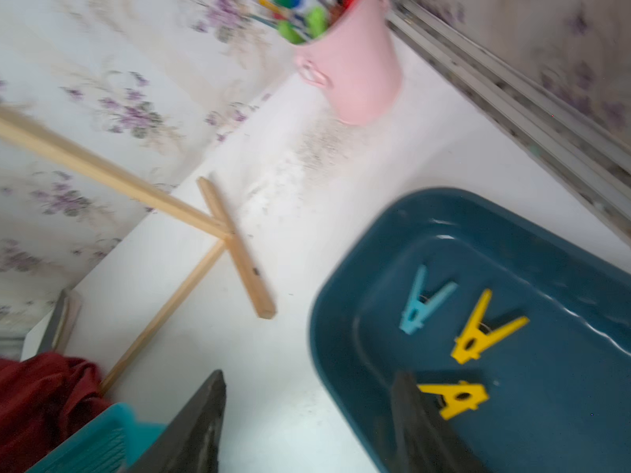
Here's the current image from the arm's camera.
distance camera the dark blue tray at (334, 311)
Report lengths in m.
about 0.233 m

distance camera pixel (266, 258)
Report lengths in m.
about 0.349 m

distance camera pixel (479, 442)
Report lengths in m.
about 0.191 m

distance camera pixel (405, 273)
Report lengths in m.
about 0.249 m

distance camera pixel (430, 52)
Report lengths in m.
about 0.333 m

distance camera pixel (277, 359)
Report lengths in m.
about 0.296 m

